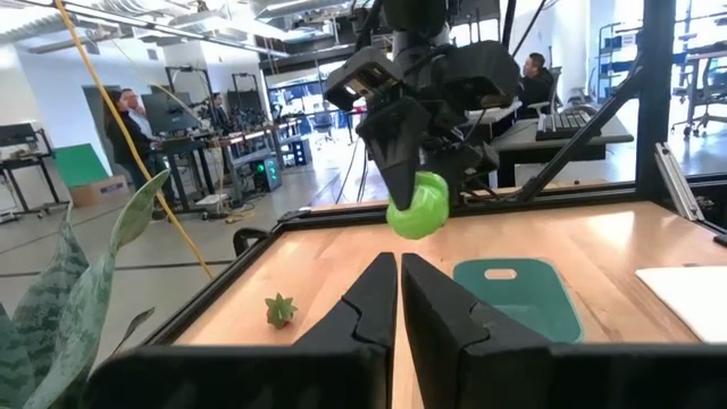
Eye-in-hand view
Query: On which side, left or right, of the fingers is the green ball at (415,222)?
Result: right
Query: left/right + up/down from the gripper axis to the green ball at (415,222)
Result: right by 2.6 centimetres and down by 4.9 centimetres
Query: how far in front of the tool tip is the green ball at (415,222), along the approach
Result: about 15.9 centimetres
